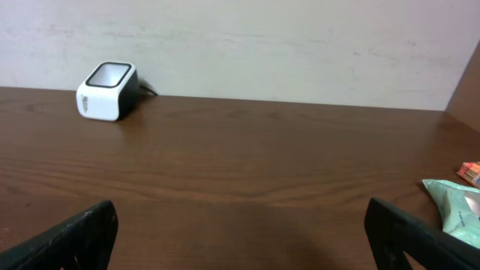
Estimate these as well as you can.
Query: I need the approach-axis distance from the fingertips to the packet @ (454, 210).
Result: about 16.0 cm
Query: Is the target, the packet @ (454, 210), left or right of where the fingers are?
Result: right
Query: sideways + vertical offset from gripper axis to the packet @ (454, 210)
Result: right: 26.3 cm, down: 13.6 cm
